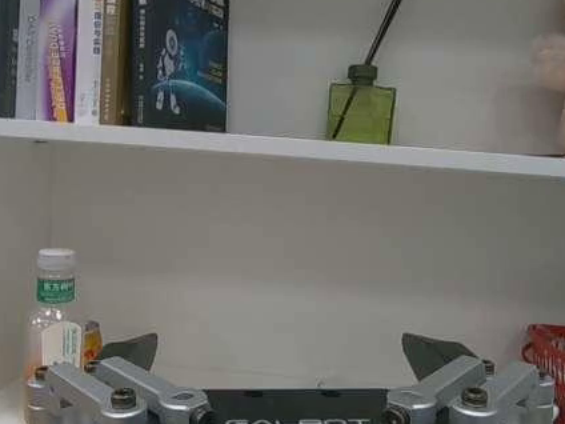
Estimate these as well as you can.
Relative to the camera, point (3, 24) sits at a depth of 0.57 m.
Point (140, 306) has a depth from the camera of 0.78 m.
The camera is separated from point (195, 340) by 0.78 m.
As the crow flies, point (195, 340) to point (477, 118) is 0.52 m.
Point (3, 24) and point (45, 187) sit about 0.25 m from each other.
